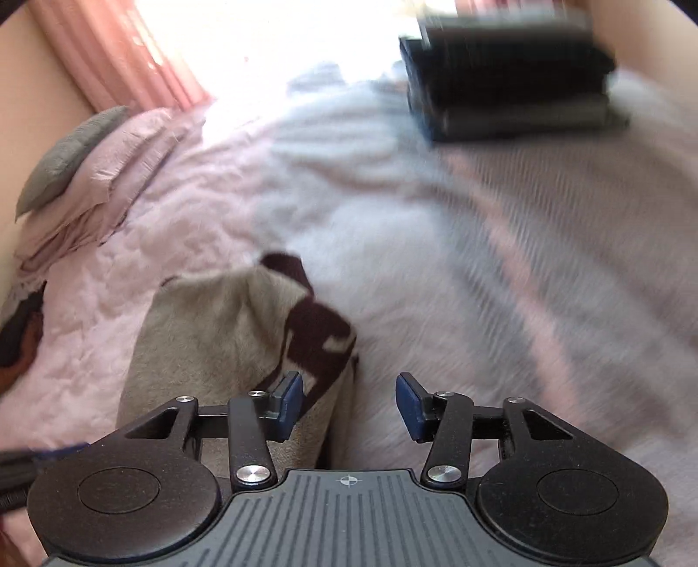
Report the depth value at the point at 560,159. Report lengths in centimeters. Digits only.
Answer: 27.8
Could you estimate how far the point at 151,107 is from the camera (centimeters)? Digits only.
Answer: 127.6
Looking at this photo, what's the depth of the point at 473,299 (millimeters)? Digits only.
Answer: 221
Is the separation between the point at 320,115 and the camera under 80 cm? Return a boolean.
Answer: True
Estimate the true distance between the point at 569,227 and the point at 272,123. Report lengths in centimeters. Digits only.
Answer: 58.3
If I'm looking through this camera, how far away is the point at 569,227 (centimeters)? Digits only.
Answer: 23.1
